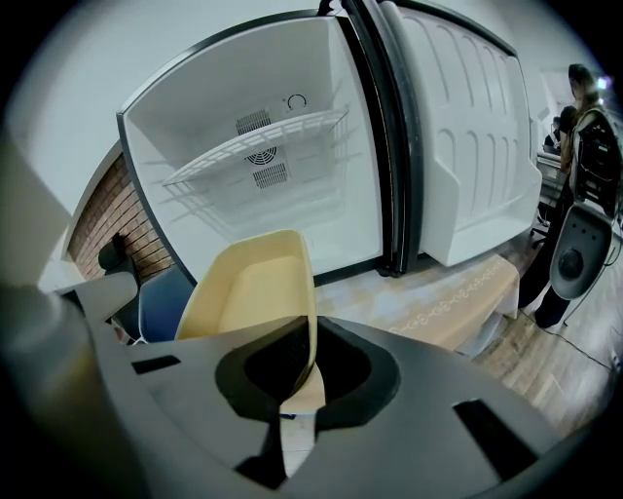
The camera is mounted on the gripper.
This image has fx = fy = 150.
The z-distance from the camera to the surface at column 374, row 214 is 25 centimeters.
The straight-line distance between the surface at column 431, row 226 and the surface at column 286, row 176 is 36 centimeters.
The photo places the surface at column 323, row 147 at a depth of 36 centimeters.
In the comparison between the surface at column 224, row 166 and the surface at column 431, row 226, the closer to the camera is the surface at column 431, row 226.
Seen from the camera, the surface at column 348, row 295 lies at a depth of 28 centimeters.
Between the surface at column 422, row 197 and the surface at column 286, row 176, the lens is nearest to the surface at column 422, row 197.
